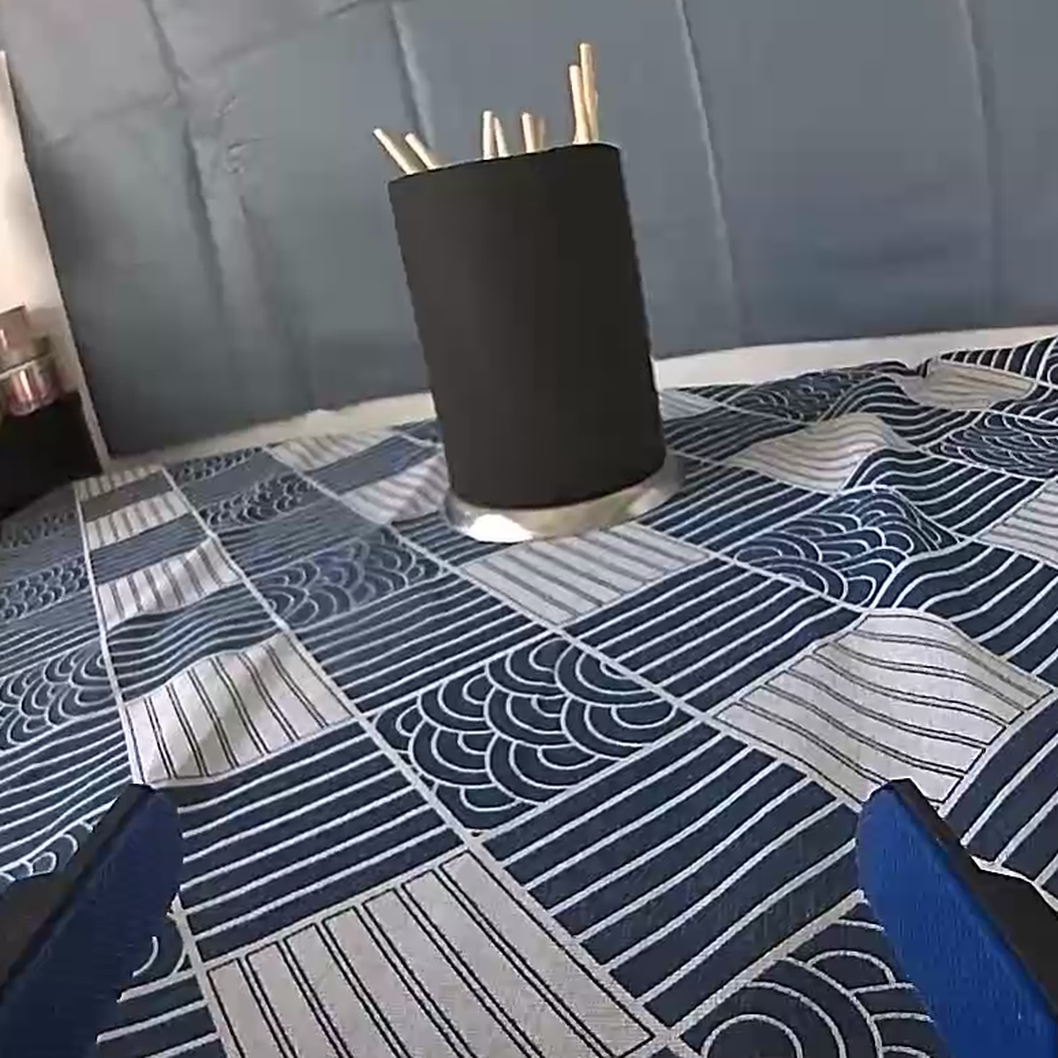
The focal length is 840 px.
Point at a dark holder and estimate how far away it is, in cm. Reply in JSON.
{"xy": [522, 266], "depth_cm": 32.9}
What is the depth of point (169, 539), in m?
0.468
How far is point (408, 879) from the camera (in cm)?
19.2
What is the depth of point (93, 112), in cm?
60.2
